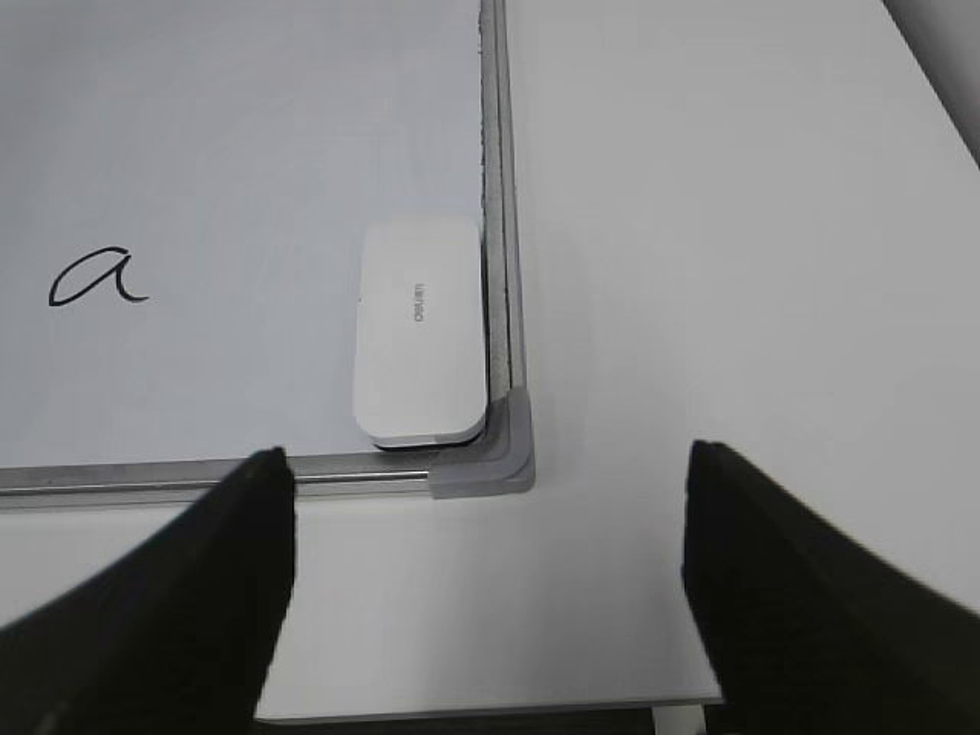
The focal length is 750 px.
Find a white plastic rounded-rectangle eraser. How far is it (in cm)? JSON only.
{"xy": [420, 366], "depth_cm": 34.5}
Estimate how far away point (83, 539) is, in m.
0.339
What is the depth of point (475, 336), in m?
0.354
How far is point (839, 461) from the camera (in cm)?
34.2
